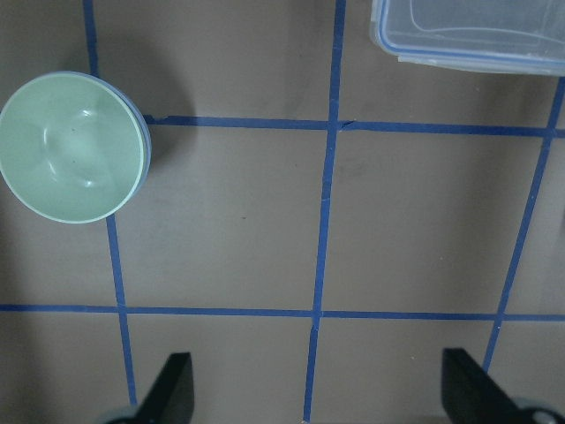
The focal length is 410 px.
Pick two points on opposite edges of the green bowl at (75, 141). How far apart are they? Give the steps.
Actual size ≈ 13.6 cm
Edges: (75, 72), (75, 223)
Size in pixels = 223 - 72 = 151 px
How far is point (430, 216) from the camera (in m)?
0.473
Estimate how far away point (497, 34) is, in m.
0.399
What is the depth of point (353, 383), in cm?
56.7
